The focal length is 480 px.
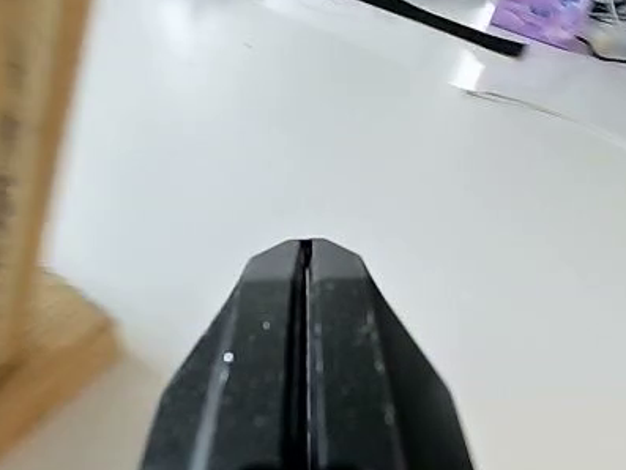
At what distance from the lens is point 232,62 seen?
0.452 m

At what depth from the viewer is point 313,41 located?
0.526 m

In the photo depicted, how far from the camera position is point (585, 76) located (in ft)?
1.983

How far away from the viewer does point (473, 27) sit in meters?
0.653

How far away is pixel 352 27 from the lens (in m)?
0.577

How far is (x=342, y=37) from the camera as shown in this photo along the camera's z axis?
1.806 feet

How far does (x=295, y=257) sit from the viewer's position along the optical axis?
8.8 cm

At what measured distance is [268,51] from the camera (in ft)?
1.590
